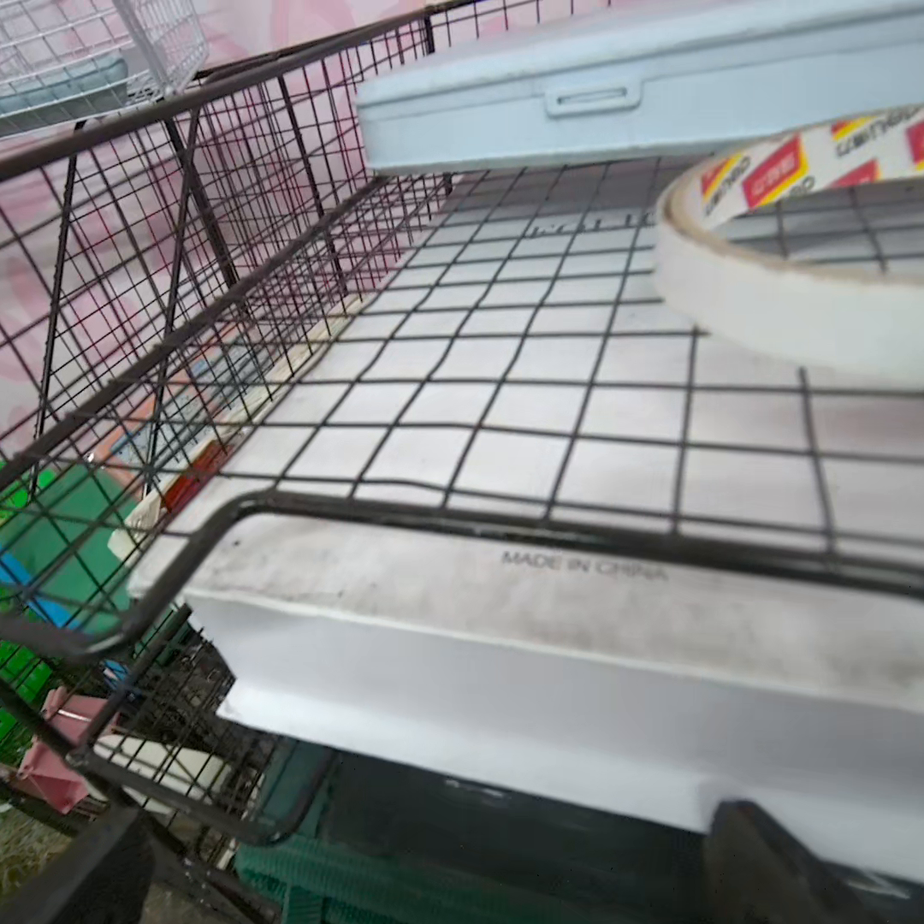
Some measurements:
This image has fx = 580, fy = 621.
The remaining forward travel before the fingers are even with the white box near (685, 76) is 5 in.
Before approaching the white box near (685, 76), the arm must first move 3 in right and 5 in up.
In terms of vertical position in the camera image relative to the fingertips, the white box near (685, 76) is further up.
